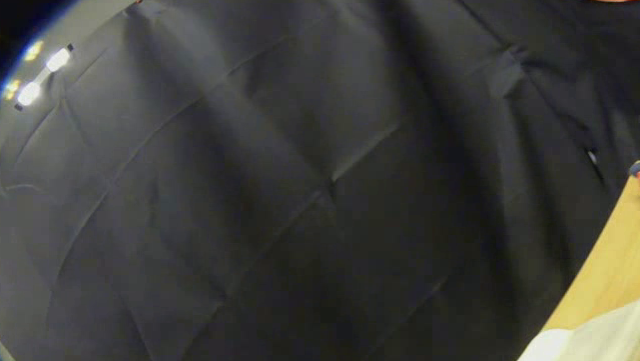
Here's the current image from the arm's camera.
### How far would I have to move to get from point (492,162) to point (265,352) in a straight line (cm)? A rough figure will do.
My estimate is 78 cm.

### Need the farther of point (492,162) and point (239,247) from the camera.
Point (492,162), I'd say.

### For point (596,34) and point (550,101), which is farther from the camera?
The farther one is point (550,101).

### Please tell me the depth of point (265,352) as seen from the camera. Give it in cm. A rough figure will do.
Its depth is about 64 cm.

